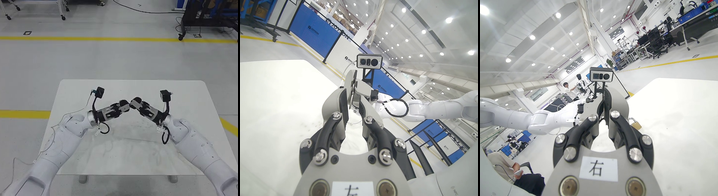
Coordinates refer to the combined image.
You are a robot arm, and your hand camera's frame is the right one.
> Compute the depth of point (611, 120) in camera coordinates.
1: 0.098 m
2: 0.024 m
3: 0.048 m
1
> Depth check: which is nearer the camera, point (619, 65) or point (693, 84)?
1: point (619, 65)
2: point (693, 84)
2
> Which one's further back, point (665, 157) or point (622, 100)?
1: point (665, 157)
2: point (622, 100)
1
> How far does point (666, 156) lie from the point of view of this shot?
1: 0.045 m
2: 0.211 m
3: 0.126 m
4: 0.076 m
2
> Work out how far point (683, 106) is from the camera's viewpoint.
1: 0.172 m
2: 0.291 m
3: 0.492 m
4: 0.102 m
2
